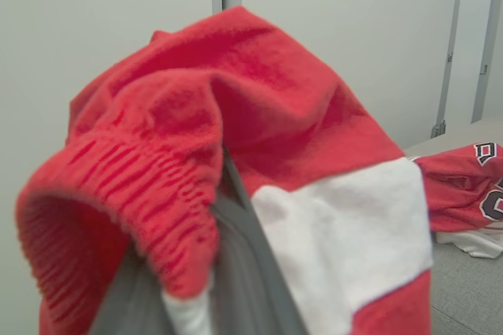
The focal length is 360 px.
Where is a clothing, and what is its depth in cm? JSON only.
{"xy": [482, 182], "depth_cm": 44.7}
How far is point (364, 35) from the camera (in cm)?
104.4
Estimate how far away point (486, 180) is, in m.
0.442
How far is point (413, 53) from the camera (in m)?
1.228
